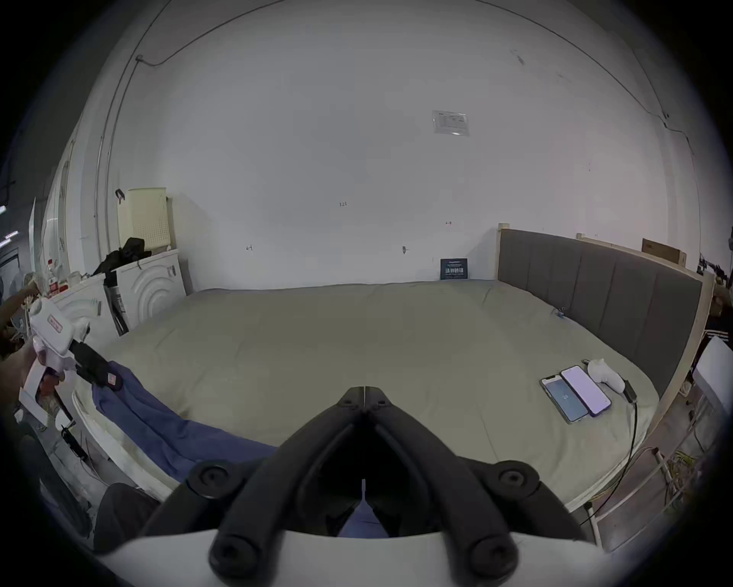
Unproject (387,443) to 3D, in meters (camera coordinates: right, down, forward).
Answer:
(0.008, 0.054, 0.067)

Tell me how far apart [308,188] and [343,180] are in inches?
8.24

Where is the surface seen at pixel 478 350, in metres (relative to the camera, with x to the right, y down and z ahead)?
(0.306, 0.153, 0.531)

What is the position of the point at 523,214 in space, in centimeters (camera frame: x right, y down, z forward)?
(103.3, -52.5, 112.6)

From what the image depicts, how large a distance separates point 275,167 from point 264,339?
1.031 meters

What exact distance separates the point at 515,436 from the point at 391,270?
1084mm

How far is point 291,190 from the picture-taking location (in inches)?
44.84

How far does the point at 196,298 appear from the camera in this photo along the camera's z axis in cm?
110.6

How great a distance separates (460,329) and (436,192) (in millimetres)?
857

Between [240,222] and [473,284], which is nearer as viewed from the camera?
[473,284]

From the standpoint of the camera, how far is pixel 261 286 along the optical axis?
4.353 ft

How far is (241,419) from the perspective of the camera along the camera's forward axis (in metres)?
0.344

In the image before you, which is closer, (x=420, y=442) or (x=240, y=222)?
(x=420, y=442)

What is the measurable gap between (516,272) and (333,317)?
0.921 metres

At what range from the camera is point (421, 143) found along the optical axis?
3.399 feet

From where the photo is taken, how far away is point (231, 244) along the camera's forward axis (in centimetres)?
124.7

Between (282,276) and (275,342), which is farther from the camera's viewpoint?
(282,276)

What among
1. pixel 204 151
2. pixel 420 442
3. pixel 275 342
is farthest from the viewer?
pixel 204 151

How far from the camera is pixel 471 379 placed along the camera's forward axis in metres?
0.435

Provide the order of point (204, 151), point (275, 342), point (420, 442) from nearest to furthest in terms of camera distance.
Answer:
point (420, 442)
point (275, 342)
point (204, 151)

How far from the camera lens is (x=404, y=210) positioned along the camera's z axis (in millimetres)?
1168

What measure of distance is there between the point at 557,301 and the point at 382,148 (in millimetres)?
1155

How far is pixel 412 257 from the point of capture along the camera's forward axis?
1.249 metres
